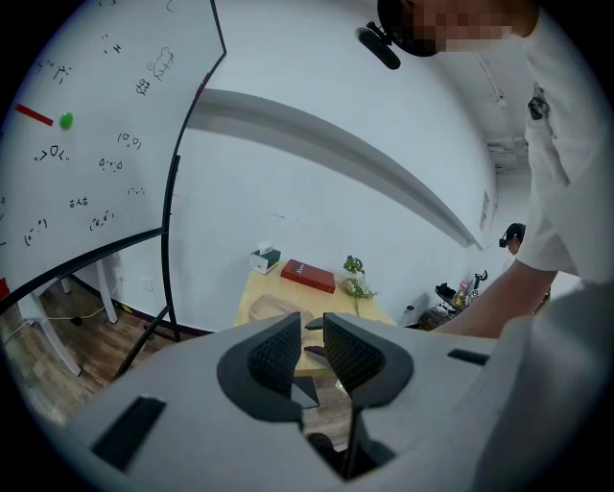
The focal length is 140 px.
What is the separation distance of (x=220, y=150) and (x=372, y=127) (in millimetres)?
774

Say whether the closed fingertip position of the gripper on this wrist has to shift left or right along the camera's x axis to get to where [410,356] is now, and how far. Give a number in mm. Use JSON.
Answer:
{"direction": "right", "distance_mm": 33}

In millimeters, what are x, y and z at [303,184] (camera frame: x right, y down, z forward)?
(-27, -323, 734)

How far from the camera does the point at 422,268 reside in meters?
1.231

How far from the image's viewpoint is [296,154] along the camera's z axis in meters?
0.680

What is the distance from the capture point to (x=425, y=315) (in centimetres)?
161.7

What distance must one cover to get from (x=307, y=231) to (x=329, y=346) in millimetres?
737

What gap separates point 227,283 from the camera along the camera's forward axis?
0.777 m

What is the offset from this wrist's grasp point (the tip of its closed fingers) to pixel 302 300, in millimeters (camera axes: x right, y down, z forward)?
(-30, 152, 405)

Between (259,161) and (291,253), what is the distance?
0.517 metres

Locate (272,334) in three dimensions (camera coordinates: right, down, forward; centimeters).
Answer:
(-2.0, 5.2, 7.4)

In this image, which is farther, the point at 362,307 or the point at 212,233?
the point at 212,233

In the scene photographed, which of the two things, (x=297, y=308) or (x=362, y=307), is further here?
(x=362, y=307)

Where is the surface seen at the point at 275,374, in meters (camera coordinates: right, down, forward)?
(-0.020, 0.080, 0.071)

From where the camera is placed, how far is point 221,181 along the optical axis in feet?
2.052

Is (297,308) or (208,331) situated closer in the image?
(297,308)

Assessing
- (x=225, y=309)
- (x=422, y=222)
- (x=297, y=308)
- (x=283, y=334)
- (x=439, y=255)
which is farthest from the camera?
(x=439, y=255)

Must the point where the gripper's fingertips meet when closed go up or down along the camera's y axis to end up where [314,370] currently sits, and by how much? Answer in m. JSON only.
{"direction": "down", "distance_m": 0.228}

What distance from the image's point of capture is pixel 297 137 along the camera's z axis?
65.4 centimetres

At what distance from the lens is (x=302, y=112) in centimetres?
50.3

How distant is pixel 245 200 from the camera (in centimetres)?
68.4

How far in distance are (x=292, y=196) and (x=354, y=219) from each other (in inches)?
15.95

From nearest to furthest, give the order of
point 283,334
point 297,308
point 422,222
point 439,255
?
point 283,334, point 297,308, point 422,222, point 439,255

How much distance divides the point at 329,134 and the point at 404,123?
0.484 metres

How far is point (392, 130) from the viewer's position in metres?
0.607

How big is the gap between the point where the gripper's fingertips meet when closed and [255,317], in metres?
0.302

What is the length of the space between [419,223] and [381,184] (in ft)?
1.812
